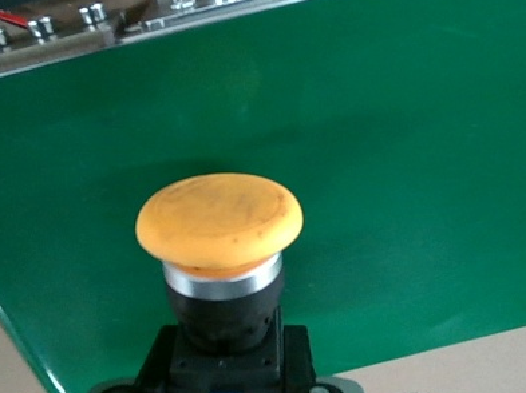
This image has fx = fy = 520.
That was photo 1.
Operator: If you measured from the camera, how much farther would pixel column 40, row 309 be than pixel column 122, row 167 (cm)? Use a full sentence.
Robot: The additional distance from the camera to pixel column 40, row 309, beyond pixel column 122, row 167, is 2.7 centimetres.
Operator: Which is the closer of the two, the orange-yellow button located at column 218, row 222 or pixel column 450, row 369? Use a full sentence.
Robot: Between the orange-yellow button located at column 218, row 222 and pixel column 450, row 369, the lens is nearest to the orange-yellow button located at column 218, row 222.
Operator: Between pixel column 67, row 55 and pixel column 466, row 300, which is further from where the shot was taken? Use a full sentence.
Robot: Comparing pixel column 67, row 55 and pixel column 466, row 300, the more distant object is pixel column 466, row 300.
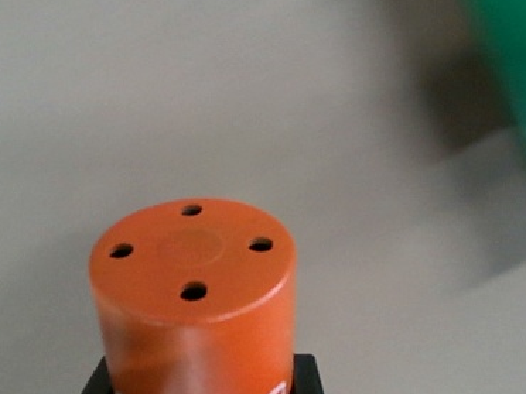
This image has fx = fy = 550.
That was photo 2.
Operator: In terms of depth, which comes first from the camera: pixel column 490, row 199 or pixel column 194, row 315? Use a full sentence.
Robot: Checking pixel column 490, row 199 against pixel column 194, row 315, the one with less depth is pixel column 194, row 315.
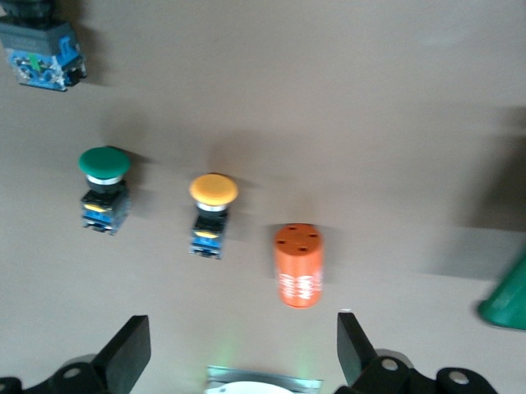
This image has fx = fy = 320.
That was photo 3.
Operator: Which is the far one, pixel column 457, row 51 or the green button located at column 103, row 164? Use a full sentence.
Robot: Checking pixel column 457, row 51 against the green button located at column 103, row 164, the farther from the camera turns out to be the green button located at column 103, row 164.
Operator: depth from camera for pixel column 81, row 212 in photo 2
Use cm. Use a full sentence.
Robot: The distance between the lens and pixel column 81, row 212 in photo 2 is 24.0 centimetres.
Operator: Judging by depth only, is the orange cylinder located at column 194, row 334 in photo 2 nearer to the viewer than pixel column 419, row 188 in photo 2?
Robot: Yep.
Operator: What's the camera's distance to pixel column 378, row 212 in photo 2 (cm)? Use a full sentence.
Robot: Relative to the camera, pixel column 378, row 212 in photo 2 sits at a depth of 25.9 centimetres.
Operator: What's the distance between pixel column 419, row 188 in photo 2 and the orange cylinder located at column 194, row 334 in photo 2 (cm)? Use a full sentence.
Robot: The vector from pixel column 419, row 188 in photo 2 to the orange cylinder located at column 194, row 334 in photo 2 has a length of 17.7 centimetres.
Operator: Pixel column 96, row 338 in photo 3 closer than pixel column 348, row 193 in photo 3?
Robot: Nope.
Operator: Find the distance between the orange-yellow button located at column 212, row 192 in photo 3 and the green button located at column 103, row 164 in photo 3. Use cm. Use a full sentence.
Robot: The direct distance between the orange-yellow button located at column 212, row 192 in photo 3 and the green button located at column 103, row 164 in photo 3 works out to 9.4 centimetres.
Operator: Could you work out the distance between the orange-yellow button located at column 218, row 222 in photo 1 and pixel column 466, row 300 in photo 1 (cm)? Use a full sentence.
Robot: The 3D distance between the orange-yellow button located at column 218, row 222 in photo 1 and pixel column 466, row 300 in photo 1 comes to 11.6 centimetres.
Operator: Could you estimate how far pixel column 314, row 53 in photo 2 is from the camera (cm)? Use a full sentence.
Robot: Pixel column 314, row 53 in photo 2 is at a depth of 23.0 centimetres.
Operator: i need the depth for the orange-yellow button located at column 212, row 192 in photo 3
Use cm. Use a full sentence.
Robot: From where the picture was taken, the orange-yellow button located at column 212, row 192 in photo 3 is about 27.1 centimetres away.
